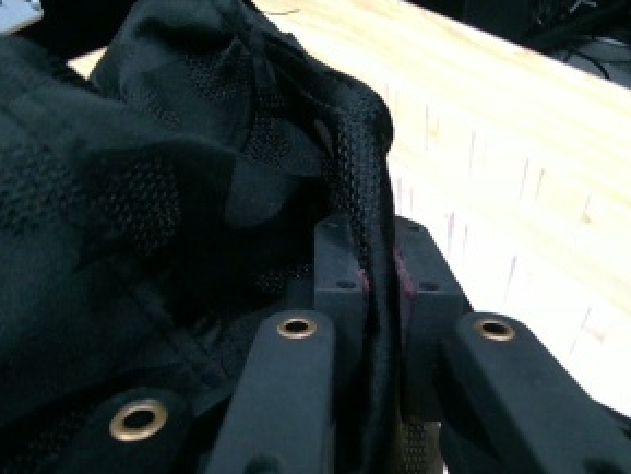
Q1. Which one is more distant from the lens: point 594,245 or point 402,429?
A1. point 594,245

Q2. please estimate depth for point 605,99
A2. 16.4 in

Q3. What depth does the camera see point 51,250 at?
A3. 3.5 in

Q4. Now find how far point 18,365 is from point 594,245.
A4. 12.9 in

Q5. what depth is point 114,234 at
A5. 3.8 in

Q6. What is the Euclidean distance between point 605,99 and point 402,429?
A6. 17.4 in

